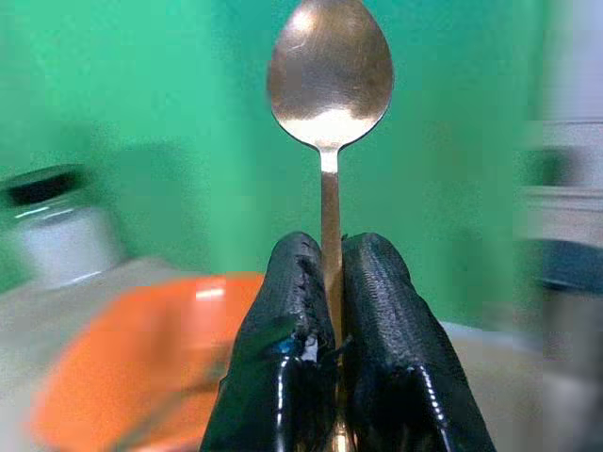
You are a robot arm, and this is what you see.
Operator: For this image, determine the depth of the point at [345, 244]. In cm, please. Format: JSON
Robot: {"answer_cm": 9.2}
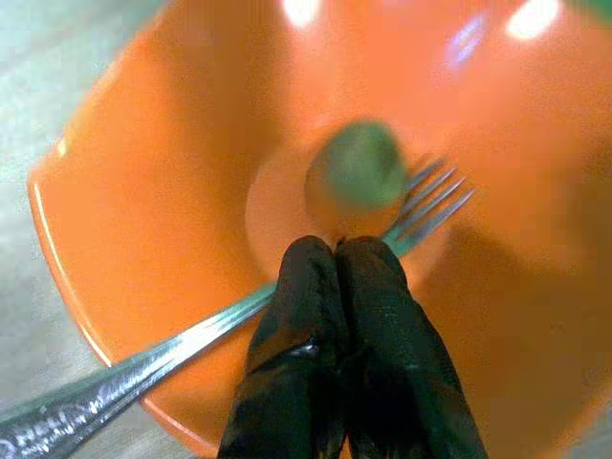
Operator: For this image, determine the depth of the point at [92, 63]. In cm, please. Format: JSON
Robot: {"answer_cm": 21.6}
